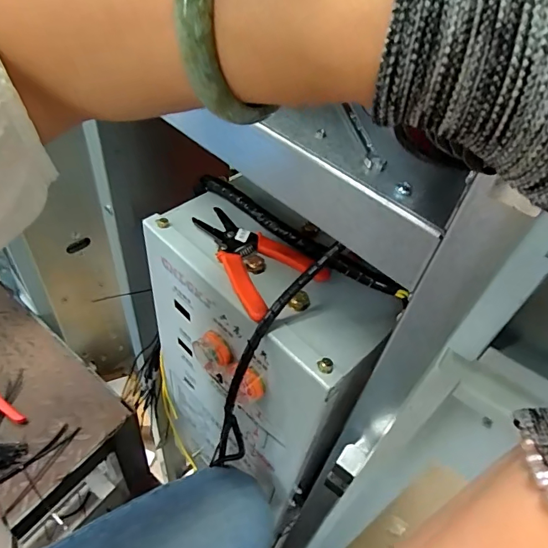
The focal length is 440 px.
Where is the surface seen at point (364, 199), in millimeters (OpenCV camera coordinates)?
(58, -48, 284)

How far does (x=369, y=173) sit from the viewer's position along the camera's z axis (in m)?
0.292

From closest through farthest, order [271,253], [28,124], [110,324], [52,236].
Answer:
[28,124] < [271,253] < [52,236] < [110,324]

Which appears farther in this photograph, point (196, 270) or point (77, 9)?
point (196, 270)

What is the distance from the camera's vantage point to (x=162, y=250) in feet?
1.577

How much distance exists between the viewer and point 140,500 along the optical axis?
524mm

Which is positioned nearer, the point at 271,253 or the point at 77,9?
the point at 77,9

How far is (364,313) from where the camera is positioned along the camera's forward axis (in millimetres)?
427

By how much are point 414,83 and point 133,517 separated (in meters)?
0.540

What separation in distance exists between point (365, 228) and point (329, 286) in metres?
0.154

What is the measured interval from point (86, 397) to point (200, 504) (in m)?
0.293

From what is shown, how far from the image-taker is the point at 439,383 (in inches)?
10.12

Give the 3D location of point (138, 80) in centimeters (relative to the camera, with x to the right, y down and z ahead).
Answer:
(-5.0, -7.2, 15.9)

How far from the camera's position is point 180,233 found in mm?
475

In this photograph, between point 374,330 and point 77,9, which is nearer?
point 77,9

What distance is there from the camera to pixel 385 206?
0.275 metres

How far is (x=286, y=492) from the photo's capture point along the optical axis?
0.576m

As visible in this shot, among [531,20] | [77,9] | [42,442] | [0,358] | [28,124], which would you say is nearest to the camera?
[531,20]

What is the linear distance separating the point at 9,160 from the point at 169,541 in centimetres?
43.1

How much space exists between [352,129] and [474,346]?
6.73 inches

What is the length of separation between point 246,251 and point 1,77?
0.298m

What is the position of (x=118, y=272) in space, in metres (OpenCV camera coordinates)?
(-0.245, -0.003, 0.686)

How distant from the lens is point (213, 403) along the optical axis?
0.640 meters
